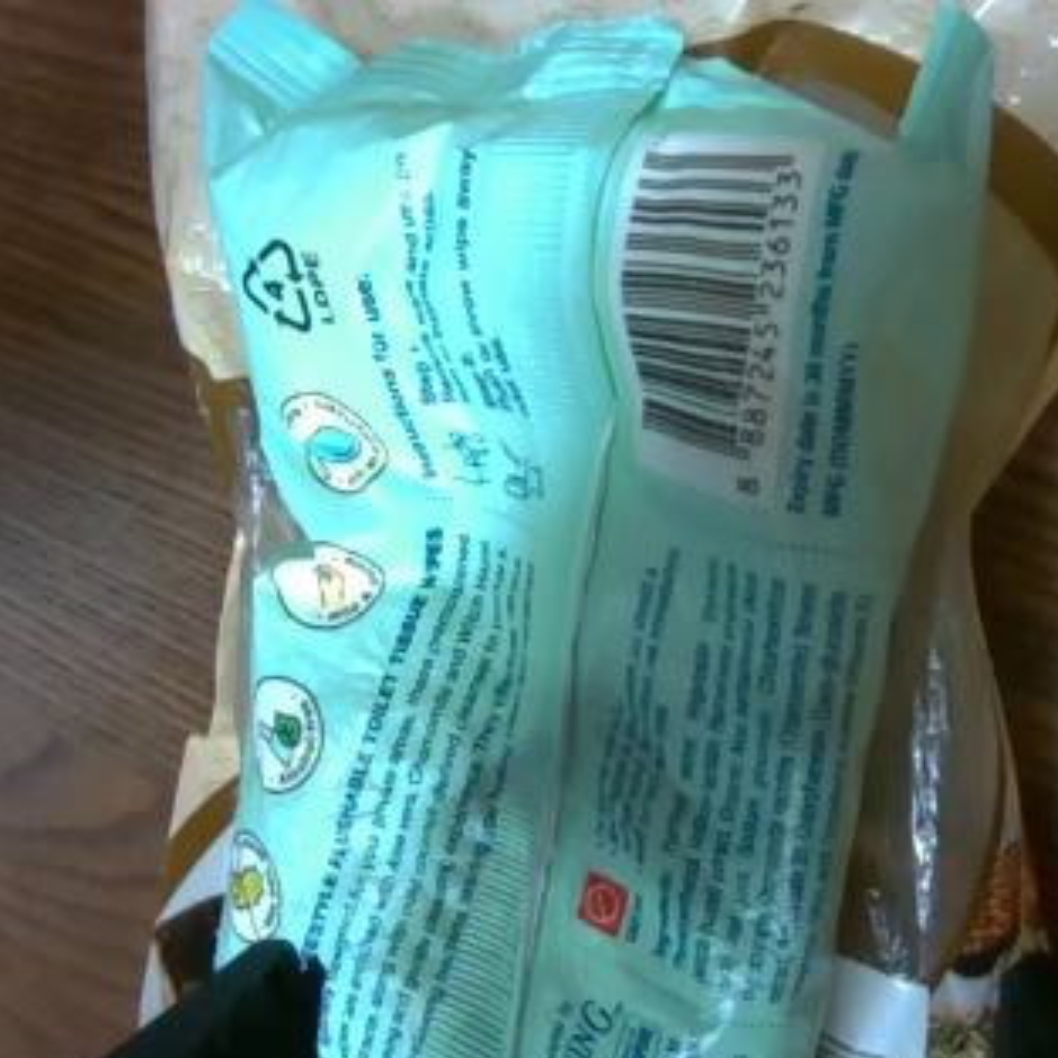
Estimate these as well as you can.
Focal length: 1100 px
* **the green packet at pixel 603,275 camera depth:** 9 cm
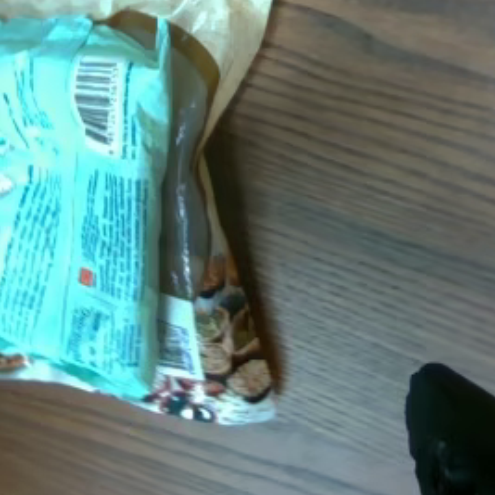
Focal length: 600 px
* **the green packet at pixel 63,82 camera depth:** 18 cm
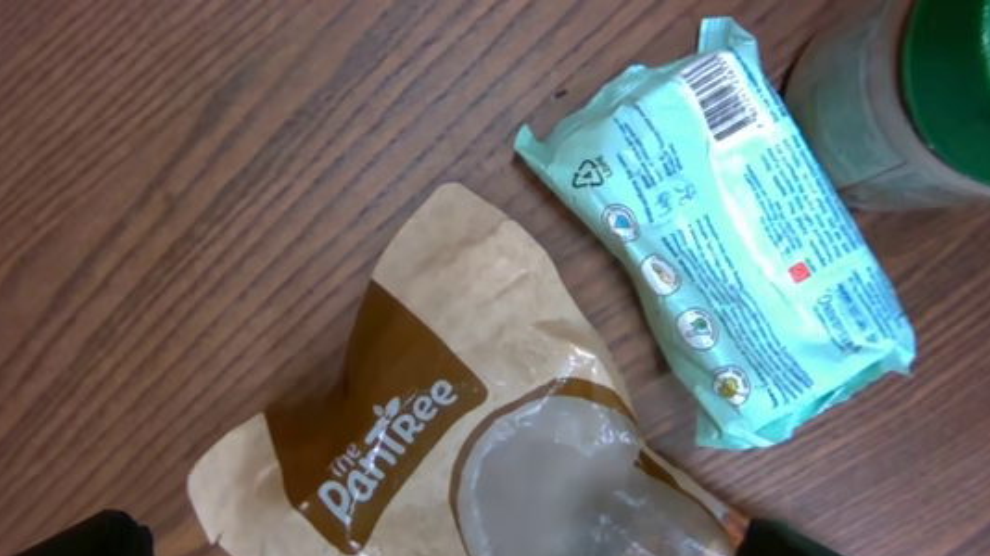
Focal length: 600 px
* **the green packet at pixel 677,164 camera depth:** 18 cm
